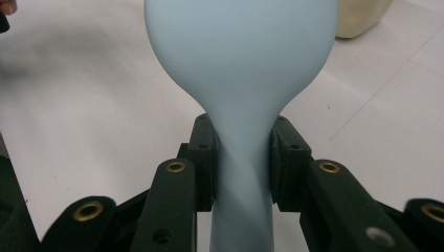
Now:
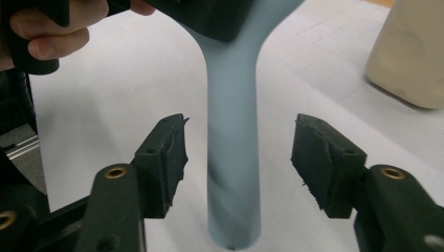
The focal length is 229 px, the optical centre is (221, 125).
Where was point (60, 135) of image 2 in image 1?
[9, 88]
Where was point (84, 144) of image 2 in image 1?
[35, 93]
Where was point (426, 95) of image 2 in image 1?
[341, 25]
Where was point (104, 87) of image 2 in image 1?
[52, 43]
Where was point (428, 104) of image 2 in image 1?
[344, 34]
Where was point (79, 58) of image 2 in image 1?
[22, 17]
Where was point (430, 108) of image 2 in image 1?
[348, 39]
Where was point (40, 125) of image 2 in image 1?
out of view
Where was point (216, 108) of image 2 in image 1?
moved
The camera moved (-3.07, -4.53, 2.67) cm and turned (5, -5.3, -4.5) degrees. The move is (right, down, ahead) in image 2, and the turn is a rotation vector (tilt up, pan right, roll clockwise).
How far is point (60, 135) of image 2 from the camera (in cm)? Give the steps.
Match in image 1: (9, 88)
Lens distortion: small
With the camera's turn undone = (9, 88) rotated by (-5, 5.3, 4.5) degrees = (50, 96)
Disparity in y = 96 - 135 = -39 px
Pixels from centre = 96 - 125 = -29 px
Depth = (focal length × move down - pixels from centre × move ahead) / disparity = (229 × (-4.53) - (-29) × 2.67) / (-39) = (-1037.37 - (-77.43)) / (-39) = -959.94 / (-39) = 24.6 cm
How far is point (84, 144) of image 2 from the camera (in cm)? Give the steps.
Match in image 1: (35, 93)
Lens distortion: small
With the camera's turn undone = (35, 93) rotated by (-5, 5.3, 4.5) degrees = (71, 102)
Disparity in y = 102 - 144 = -42 px
Pixels from centre = 102 - 125 = -23 px
Depth = (focal length × move down - pixels from centre × move ahead) / disparity = (229 × (-4.53) - (-23) × 2.67) / (-42) = (-1037.37 - (-61.41)) / (-42) = -975.96 / (-42) = 23.2 cm
